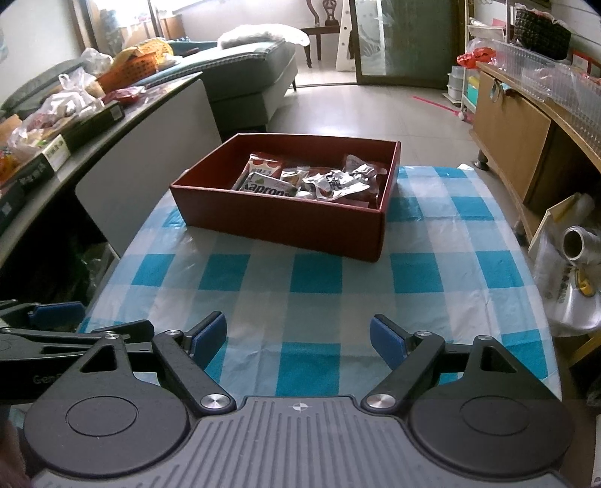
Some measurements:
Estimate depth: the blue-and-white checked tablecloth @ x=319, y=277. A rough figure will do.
301 mm
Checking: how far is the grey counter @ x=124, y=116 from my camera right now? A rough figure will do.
490 mm
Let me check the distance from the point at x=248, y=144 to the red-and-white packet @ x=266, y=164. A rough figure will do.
79 mm
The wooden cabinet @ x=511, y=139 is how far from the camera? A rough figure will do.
528 mm
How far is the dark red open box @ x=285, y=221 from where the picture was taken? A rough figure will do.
310 mm
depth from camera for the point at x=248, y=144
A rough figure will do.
458 mm
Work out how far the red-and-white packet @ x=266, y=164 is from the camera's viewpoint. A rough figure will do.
414 mm
